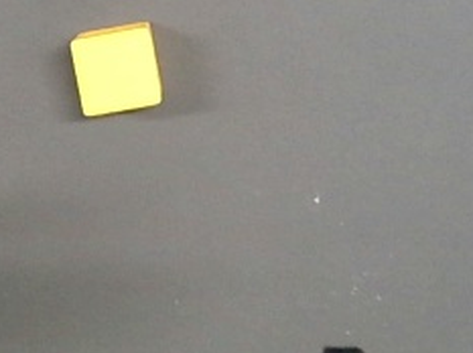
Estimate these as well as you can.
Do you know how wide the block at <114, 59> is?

2.0 inches

